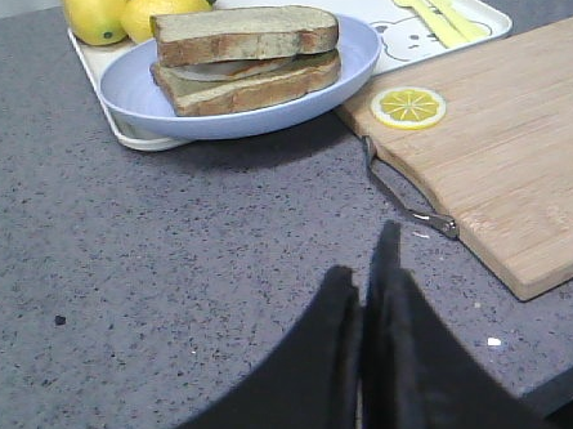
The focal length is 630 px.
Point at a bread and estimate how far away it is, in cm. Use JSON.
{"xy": [254, 32], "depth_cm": 45.5}
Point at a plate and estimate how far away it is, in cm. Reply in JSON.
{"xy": [129, 90], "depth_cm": 50.9}
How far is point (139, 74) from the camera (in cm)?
53.0
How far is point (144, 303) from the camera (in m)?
0.361
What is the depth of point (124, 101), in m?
0.492
